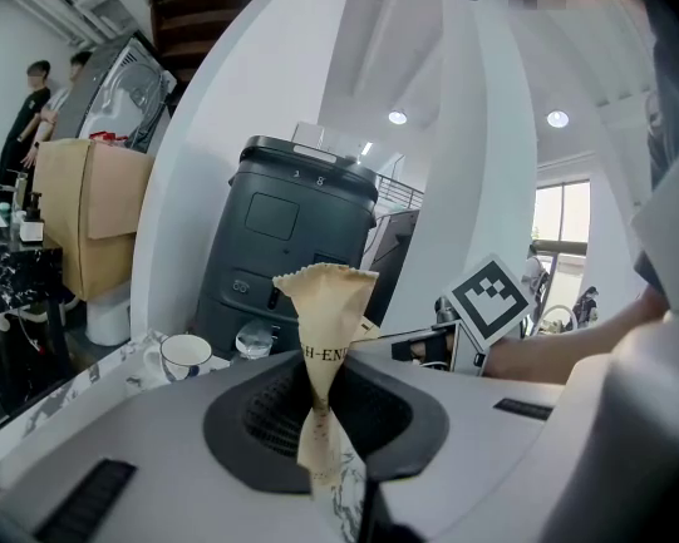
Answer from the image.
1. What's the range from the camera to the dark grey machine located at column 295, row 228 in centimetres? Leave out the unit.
57.0
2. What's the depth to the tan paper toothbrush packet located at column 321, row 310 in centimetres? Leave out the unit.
9.0
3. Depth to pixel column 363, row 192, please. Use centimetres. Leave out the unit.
61.7
